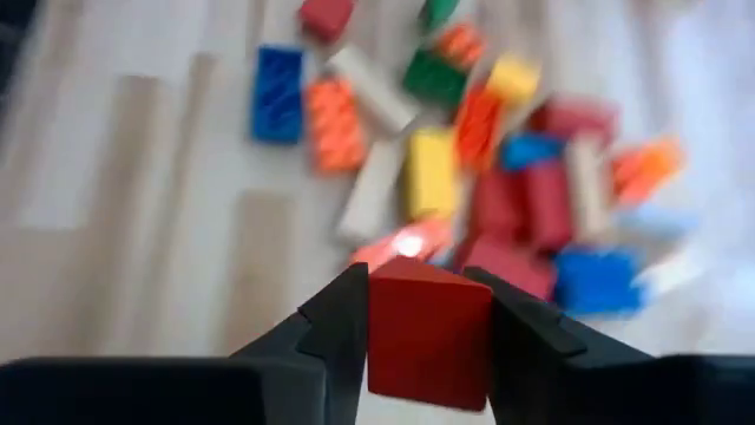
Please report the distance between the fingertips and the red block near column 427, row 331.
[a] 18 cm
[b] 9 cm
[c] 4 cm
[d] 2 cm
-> d
